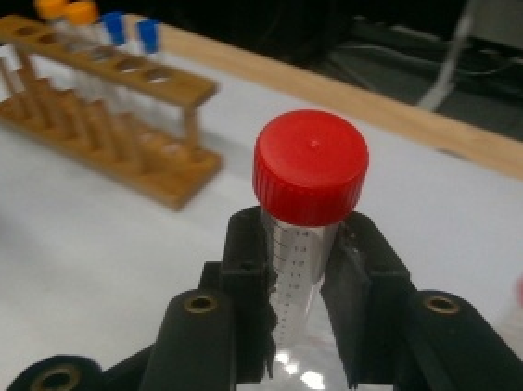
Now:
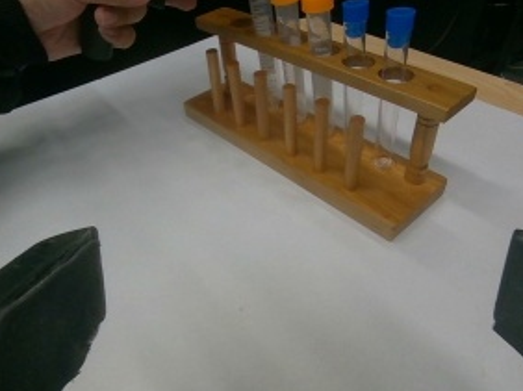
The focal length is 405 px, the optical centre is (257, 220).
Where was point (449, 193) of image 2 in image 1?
[227, 166]
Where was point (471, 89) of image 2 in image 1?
[211, 84]
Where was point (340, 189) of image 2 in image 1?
[134, 175]
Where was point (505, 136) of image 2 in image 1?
[276, 115]
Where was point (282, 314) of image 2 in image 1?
[85, 285]
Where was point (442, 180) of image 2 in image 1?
[217, 157]
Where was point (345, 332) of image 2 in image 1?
[137, 289]
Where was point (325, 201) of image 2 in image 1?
[125, 186]
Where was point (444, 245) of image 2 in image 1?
[220, 208]
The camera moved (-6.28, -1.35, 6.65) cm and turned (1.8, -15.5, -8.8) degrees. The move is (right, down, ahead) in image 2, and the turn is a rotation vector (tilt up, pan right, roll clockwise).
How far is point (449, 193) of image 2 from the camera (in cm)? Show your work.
In image 1: (227, 166)
Lens distortion: small
Without the rotation = (227, 166) rotated by (-1.8, 15.5, 8.8) degrees = (345, 183)
Disparity in x = 345 - 449 = -104 px
Pixels from centre = 345 - 257 = 88 px
Depth = (focal length * move right - pixels from centre * move ahead) / disparity = (405 * (-6.28) - 88 * 6.65) / (-104) = (-2543.4 - 585.2) / (-104) = -3128.6 / (-104) = 30.1 cm
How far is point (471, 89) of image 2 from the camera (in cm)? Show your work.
In image 1: (211, 84)
Lens distortion: small
Without the rotation = (211, 84) rotated by (-1.8, 15.5, 8.8) degrees = (341, 99)
Disparity in x = 341 - 471 = -130 px
Pixels from centre = 341 - 257 = 84 px
Depth = (focal length * move right - pixels from centre * move ahead) / disparity = (405 * (-6.28) - 84 * 6.65) / (-130) = (-2543.4 - 558.6) / (-130) = -3102 / (-130) = 23.9 cm
